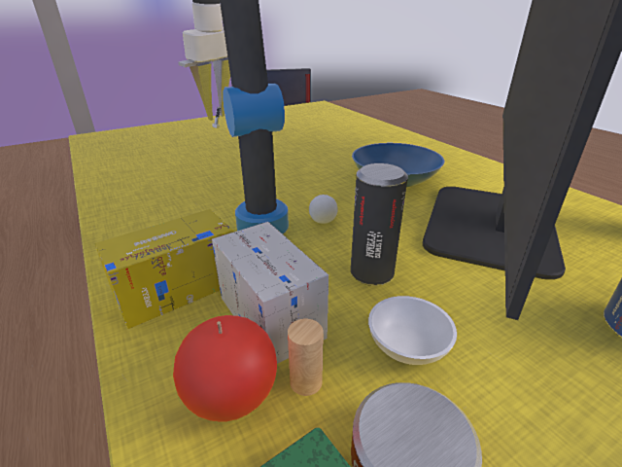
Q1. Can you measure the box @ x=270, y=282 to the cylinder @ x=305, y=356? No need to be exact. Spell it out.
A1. sixty-eight millimetres

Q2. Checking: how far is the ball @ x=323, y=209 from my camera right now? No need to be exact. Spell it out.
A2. five hundred forty millimetres

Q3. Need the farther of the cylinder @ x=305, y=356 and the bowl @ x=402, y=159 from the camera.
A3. the bowl

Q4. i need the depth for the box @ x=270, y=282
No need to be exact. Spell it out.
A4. three hundred twenty-two millimetres

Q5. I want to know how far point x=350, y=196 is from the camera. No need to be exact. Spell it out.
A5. six hundred forty-nine millimetres

